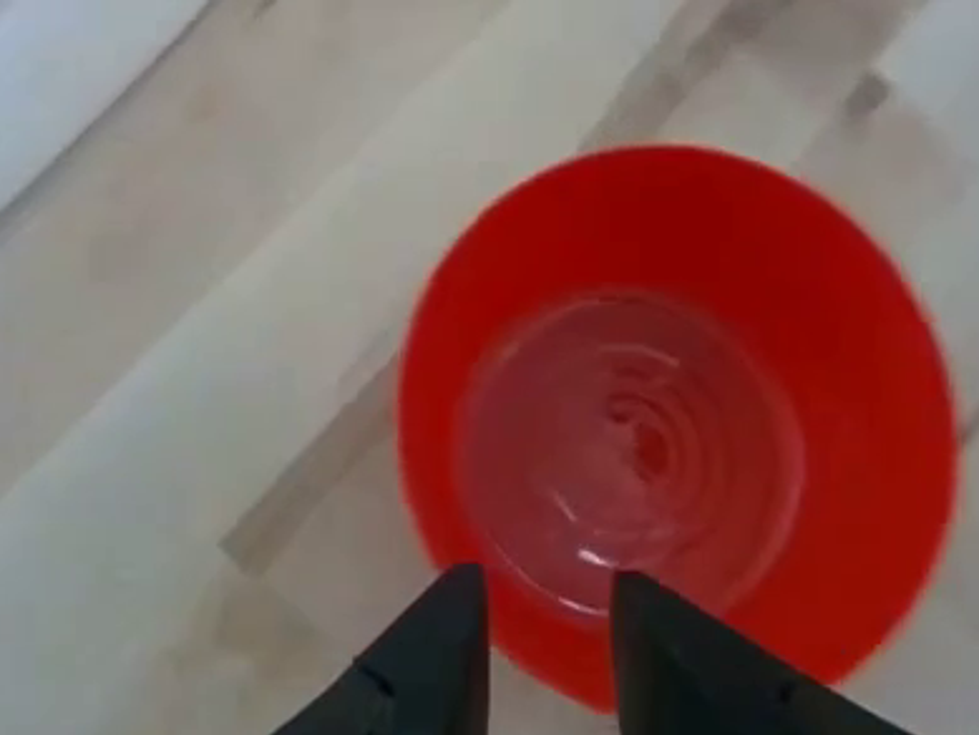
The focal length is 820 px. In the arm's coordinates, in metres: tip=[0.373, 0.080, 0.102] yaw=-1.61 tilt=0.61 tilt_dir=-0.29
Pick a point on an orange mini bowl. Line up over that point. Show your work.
Orange mini bowl: pixel (675, 414)
Going straight down, the gripper lands at: (462, 627)
Offset right in the image ~ 0.054 m
Offset up in the image ~ 0.054 m
Image right, in the arm's axes = (cos(yaw), sin(yaw)) = (cos(-1.61), sin(-1.61)) = (-0.039, -0.999)
Image up, in the arm's axes = (-sin(yaw), cos(yaw)) = (0.999, -0.039)
Move = offset right * image right + offset up * image up = 0.054 * (-0.039, -0.999) + 0.054 * (0.999, -0.039) = (0.052, -0.056) m
Target = tip + move = (0.373, 0.080) + (0.052, -0.056) = (0.425, 0.024) m
Length of the move = sqrt(0.052**2 + (-0.056)**2) = 0.076 m
Lined up to begin with (within 0.02 m)? 0.076 >= 0.02, so no
